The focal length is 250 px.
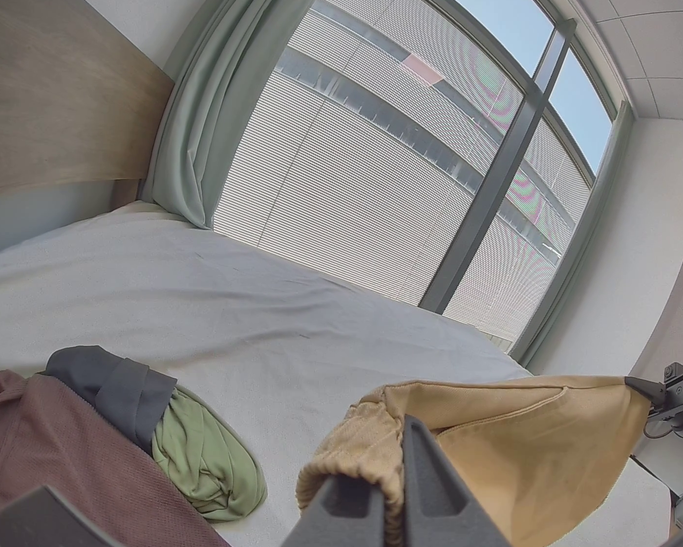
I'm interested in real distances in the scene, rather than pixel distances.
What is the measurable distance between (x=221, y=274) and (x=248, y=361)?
0.338 m

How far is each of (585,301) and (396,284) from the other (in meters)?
1.544

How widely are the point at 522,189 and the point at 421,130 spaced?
785mm

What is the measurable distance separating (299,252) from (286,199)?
25.6cm

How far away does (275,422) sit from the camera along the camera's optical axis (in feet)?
1.038

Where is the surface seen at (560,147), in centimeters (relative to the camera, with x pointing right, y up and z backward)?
(155.7, 97.3, -131.6)

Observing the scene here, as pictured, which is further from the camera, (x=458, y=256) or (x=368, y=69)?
(x=458, y=256)

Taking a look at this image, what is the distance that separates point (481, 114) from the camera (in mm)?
1218

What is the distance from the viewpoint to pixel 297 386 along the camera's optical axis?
0.404 m

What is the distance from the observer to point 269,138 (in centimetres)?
101.8

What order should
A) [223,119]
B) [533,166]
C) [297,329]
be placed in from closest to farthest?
[297,329] → [223,119] → [533,166]

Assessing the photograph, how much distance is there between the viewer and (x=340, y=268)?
4.310 feet

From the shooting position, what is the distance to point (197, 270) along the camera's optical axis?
619 millimetres

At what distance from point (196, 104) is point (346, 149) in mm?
656

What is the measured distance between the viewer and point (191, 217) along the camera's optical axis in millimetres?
909

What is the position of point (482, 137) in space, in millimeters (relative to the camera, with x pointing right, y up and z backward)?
(822, 848, -1272)

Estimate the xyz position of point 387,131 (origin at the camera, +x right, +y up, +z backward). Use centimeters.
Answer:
(20.3, 70.4, -114.1)

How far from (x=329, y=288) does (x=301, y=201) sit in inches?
17.50

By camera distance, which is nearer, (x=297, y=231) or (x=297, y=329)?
(x=297, y=329)

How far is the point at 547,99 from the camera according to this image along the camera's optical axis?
1.108 metres

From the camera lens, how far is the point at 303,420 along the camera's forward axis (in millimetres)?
340

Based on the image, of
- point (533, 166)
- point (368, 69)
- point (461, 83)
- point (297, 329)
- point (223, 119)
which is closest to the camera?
point (297, 329)

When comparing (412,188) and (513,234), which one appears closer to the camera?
(412,188)
